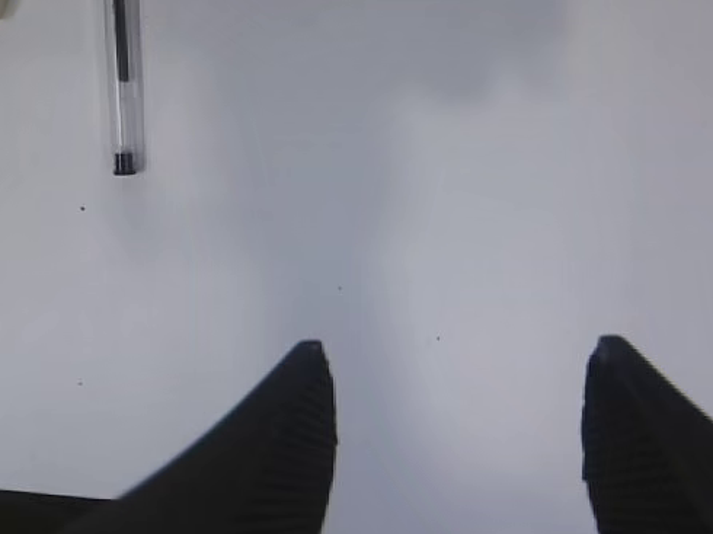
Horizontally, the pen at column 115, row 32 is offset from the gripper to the left.
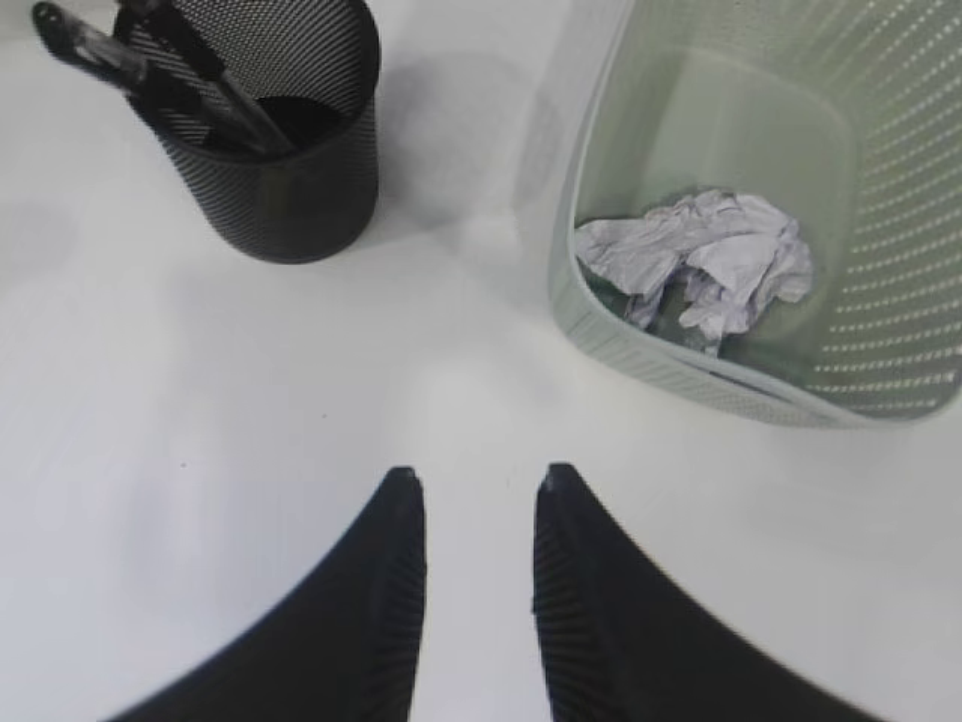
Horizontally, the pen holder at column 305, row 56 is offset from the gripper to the left.
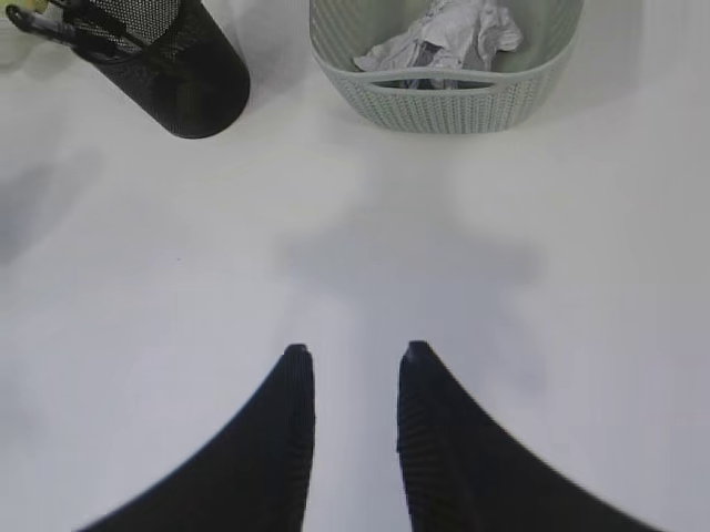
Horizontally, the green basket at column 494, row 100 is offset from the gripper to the right.
